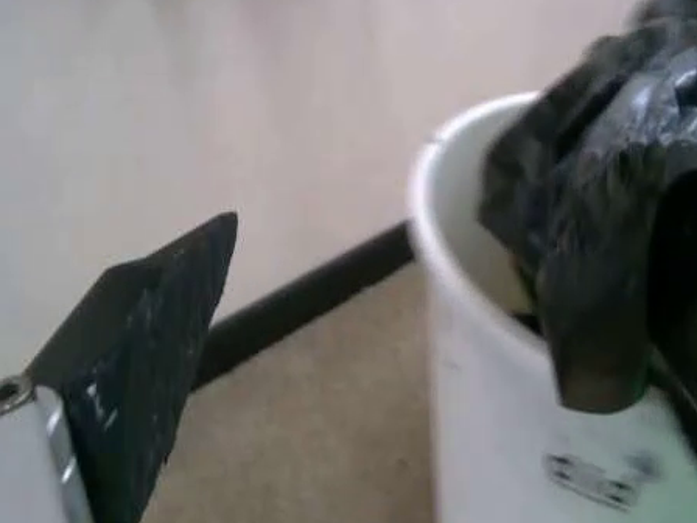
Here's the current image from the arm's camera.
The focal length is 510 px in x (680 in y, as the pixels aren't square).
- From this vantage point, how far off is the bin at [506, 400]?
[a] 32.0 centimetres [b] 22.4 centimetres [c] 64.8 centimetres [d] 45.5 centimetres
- [b]
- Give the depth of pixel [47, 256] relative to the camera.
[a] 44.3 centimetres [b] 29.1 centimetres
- [a]
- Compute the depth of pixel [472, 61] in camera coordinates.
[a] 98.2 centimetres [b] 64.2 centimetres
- [b]
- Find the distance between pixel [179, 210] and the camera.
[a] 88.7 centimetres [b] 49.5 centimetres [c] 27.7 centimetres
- [b]
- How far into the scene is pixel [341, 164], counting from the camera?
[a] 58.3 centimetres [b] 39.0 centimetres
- [a]
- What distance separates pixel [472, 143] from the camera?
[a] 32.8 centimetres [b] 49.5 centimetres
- [a]
